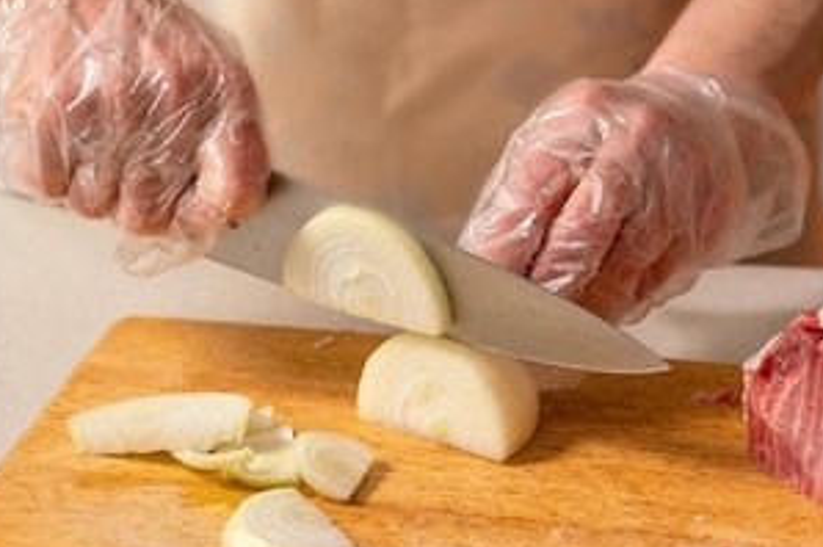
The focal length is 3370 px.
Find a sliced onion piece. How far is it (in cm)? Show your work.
Location: (161, 424)
Edges: (70, 432), (247, 415)
Size in pixels = √((247 - 70)² + (432 - 415)²) = 178 px
Physical size ≈ 6.8 cm
Depth = focal length · physical size / size in pixels = 3370 · 6.8 / 178 = 128.7 cm
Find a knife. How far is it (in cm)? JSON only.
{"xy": [296, 200], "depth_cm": 131.6}
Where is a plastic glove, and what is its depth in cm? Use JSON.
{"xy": [81, 59], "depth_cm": 130.7}
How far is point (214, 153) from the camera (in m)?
1.30
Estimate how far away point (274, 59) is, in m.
1.55
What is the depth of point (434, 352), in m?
1.30
